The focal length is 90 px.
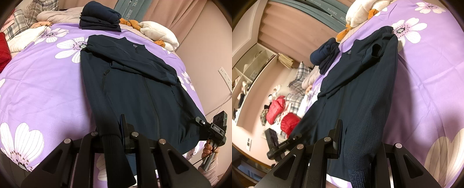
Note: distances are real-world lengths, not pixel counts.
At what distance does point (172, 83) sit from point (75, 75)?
1.408ft

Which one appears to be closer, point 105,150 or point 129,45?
point 105,150

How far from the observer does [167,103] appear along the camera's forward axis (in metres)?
0.303

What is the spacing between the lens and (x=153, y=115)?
0.800 feet

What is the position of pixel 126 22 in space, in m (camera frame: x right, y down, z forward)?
(0.116, -0.840, 0.774)

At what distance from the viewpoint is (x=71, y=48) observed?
1.031 feet

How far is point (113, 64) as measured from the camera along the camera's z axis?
0.309m

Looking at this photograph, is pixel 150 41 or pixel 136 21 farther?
pixel 136 21

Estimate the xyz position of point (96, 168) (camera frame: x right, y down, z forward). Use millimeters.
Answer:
(-39, 148, 130)

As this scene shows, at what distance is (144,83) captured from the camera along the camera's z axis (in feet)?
1.079

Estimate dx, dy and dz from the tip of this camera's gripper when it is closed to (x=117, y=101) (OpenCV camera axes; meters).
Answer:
(0.003, -0.018, 0.101)

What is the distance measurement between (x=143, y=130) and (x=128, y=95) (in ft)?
0.361

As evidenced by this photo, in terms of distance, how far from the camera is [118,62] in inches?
12.43

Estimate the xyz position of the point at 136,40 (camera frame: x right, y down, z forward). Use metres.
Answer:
(0.168, -0.446, 0.614)

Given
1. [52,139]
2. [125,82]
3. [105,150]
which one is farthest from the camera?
[125,82]

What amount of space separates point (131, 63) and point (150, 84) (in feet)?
0.377

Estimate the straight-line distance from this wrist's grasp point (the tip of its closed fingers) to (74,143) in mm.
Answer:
74

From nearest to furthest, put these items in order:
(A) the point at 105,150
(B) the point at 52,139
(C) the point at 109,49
(A) the point at 105,150
(B) the point at 52,139
(C) the point at 109,49

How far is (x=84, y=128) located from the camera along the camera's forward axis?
0.559 ft

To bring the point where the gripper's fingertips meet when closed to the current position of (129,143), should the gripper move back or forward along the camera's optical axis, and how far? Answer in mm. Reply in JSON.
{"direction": "back", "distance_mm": 59}

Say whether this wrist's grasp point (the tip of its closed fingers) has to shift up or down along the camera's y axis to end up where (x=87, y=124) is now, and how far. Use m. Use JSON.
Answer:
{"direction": "down", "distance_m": 0.031}

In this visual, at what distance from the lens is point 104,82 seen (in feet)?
0.838

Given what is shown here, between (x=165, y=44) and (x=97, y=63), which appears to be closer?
(x=97, y=63)

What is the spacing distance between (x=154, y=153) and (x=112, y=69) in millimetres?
288

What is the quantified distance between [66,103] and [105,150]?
0.168 metres

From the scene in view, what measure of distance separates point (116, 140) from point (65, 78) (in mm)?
231

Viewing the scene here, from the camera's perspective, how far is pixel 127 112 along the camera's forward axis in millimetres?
221
